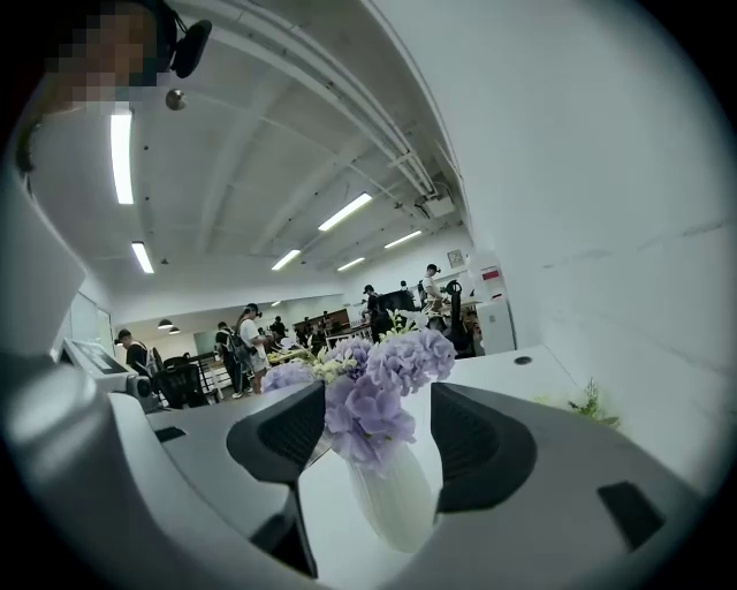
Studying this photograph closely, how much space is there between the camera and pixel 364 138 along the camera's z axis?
225.0 cm

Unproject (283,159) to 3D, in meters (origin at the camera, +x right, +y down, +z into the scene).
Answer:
(-1.455, -2.313, 2.274)

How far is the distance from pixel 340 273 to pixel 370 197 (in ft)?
14.145

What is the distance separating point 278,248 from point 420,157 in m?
4.546

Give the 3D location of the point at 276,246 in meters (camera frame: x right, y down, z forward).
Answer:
(-2.825, -1.562, 4.744)

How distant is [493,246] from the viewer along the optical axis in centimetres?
136.2

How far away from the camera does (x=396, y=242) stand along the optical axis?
18.442 feet

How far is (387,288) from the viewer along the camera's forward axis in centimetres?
593.5

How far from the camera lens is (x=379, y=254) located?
5957 millimetres

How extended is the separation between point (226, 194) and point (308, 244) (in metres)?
2.613

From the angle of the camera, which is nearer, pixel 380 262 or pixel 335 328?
pixel 335 328

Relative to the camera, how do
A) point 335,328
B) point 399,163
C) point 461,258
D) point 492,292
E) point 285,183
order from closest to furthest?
1. point 492,292
2. point 399,163
3. point 285,183
4. point 335,328
5. point 461,258

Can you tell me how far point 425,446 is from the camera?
325 mm

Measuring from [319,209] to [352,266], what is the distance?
259.3cm

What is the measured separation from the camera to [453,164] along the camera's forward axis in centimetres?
152.8

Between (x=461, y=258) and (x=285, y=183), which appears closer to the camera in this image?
(x=285, y=183)

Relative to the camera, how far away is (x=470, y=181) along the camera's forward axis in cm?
120.3

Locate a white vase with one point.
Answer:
(397, 496)
